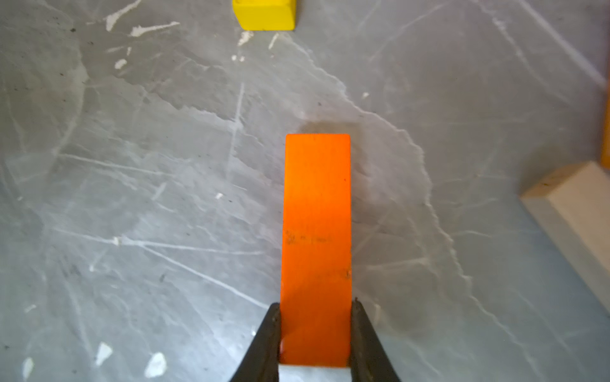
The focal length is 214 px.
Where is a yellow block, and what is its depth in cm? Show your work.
Location: (265, 14)
Edge pixels: (235, 15), (295, 15)
Apparent span = 295 - 235 = 60 px
Real span: about 3.2 cm
Distance from the camera = focal length * real span / apparent span = 214 * 3.2 / 60 = 11.4 cm
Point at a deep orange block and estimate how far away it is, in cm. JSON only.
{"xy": [315, 232], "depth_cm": 8.9}
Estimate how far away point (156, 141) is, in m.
0.120
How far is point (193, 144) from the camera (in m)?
0.119
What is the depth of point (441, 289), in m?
0.104
